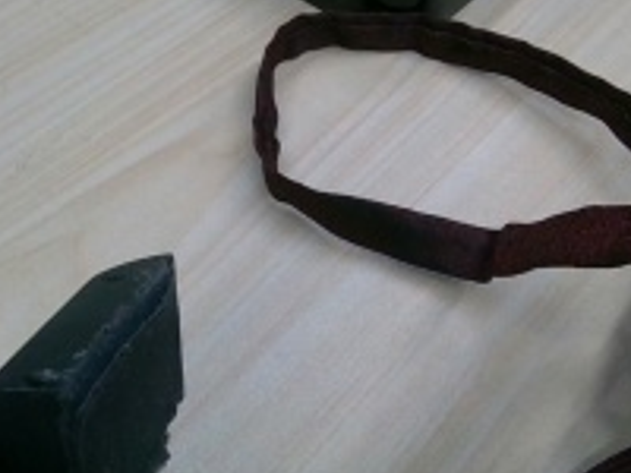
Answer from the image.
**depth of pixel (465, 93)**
It's 21.7 cm away.

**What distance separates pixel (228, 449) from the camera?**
Depth: 15.7 cm.

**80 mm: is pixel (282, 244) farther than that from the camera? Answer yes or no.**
yes

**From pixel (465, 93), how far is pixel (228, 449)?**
Best guess: 13.1 cm.

